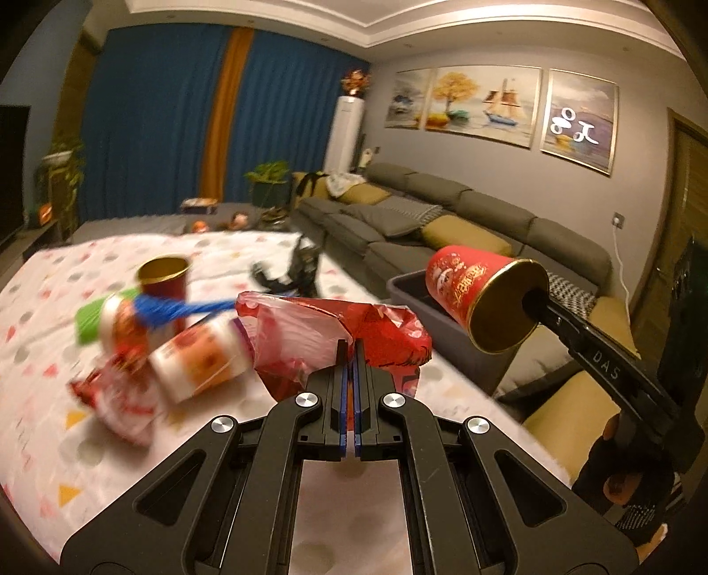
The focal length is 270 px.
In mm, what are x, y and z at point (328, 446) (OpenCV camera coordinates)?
(-6, 46, 65)

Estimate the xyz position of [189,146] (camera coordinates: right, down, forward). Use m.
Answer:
(-1.836, -1.547, 2.379)

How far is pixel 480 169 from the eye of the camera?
197.8 centimetres

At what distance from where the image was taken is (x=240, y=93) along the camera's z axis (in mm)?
2384

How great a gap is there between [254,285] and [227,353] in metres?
0.222

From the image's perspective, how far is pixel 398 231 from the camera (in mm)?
1872

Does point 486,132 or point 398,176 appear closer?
point 486,132

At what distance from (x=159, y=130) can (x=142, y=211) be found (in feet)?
3.174

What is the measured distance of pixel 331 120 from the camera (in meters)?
3.145

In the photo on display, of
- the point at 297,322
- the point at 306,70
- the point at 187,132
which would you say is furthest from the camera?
the point at 306,70

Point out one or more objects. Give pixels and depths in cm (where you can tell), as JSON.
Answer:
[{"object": "upright red cup", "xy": [164, 279], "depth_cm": 23.4}, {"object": "green-lidded container", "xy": [95, 319]}, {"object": "crumpled red plastic bag", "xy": [336, 332], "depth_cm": 11.5}, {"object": "bin", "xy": [407, 288]}, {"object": "patterned tablecloth", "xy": [67, 442]}]

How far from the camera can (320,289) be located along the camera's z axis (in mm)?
466

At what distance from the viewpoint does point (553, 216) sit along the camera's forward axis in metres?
1.501

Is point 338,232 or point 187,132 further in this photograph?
point 187,132

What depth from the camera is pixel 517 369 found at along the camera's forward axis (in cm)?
56.2

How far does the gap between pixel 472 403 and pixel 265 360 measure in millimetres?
267

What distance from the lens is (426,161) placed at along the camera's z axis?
2.463 metres

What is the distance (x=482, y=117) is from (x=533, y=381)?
89.38 inches
